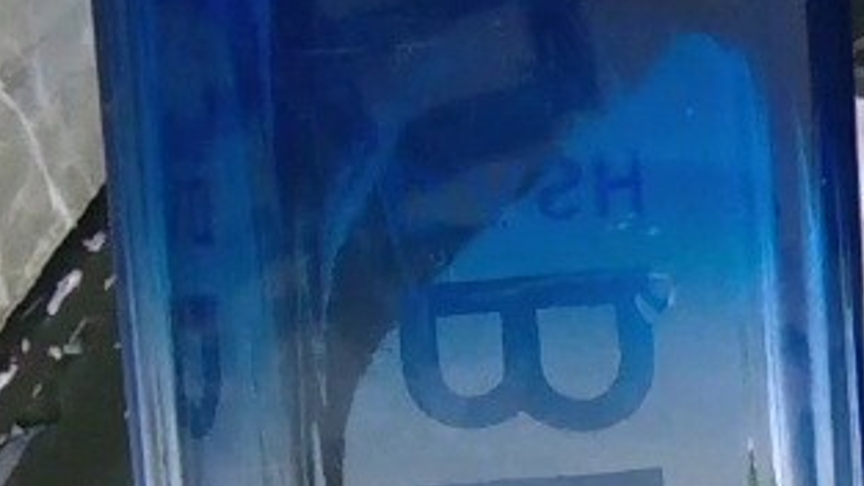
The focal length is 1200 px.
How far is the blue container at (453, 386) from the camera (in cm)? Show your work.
Physical size ~ 5.6 cm
Edge pixels: (134, 403), (857, 366)
Apparent size = sqrt((857 - 134)**2 + (403 - 366)**2) = 724 px
Distance = focal length * physical size / apparent size = 1200 * 5.6 / 724 = 9.3 cm
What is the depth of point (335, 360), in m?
0.09
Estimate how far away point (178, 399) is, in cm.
9.0
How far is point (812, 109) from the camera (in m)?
0.09
